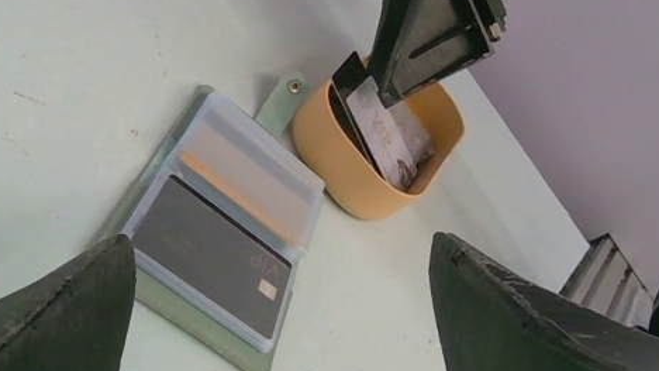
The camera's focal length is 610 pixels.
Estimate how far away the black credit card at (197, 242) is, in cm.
31.8
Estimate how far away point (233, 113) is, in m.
0.372
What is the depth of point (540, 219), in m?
0.641
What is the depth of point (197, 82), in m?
0.388
